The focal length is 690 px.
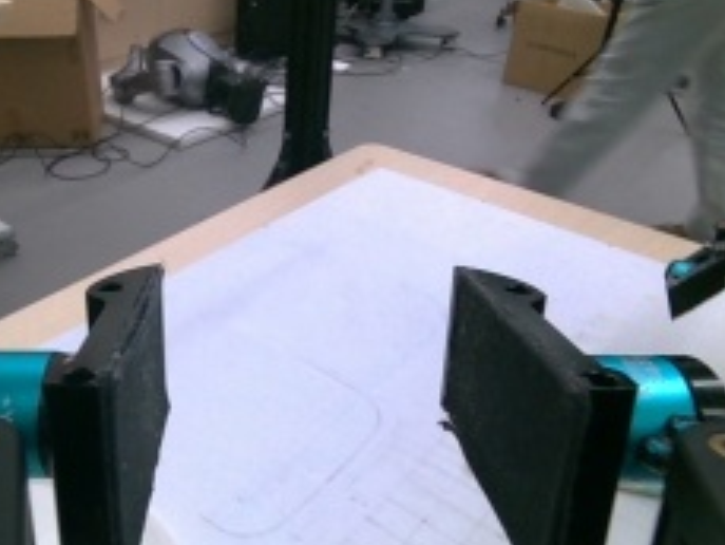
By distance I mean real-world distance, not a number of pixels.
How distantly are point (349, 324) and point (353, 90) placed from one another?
272.9 cm

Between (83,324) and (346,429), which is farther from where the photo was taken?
(83,324)

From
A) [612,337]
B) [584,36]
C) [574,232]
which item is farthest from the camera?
[584,36]

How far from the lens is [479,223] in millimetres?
704

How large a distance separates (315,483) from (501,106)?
2879mm

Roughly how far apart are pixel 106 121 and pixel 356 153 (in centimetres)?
196.9

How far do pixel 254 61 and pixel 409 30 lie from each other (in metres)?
0.881

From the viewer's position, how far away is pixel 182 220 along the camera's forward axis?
6.433 feet

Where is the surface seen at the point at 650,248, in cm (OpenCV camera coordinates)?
(26.9, -2.2, 71.0)

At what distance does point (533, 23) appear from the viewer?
126.79 inches

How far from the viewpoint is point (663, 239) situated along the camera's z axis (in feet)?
2.417

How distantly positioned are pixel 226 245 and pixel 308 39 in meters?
1.011

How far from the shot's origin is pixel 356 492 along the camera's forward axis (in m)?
0.398

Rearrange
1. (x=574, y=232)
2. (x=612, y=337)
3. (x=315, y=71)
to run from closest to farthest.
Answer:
1. (x=612, y=337)
2. (x=574, y=232)
3. (x=315, y=71)

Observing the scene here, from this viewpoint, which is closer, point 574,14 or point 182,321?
point 182,321

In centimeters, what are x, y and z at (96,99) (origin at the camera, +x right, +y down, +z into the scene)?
(-94.8, -62.0, 234.8)

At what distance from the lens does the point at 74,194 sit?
203.5cm

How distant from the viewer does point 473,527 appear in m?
0.389

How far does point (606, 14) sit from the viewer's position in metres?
3.069

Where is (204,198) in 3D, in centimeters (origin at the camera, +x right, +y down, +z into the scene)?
(-49.2, -23.1, 209.1)

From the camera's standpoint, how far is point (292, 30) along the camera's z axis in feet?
4.989

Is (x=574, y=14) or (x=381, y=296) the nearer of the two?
(x=381, y=296)

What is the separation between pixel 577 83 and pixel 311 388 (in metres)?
2.901
